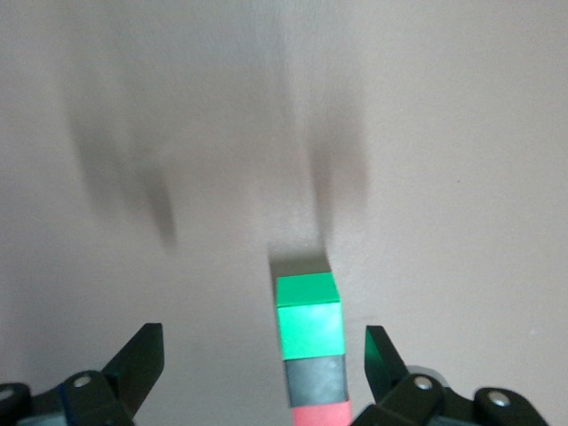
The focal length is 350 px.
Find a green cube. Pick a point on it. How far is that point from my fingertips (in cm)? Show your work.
Where the fingertips would meet: pixel (265, 346), depth ~ 16.4 cm
Green cube: pixel (308, 302), depth ~ 17.9 cm
Forward = object depth - fingertip depth = 17.9 - 16.4 = 1.5 cm
Right of the fingertips ~ 2.2 cm
Down from the fingertips ~ -1.8 cm
Distance = sqrt(forward**2 + right**2 + down**2) = sqrt(1.5**2 + 2.2**2 + (-1.8)**2) = 3.2 cm
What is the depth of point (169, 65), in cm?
17.5
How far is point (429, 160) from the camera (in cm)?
19.5
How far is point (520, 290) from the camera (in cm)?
21.7
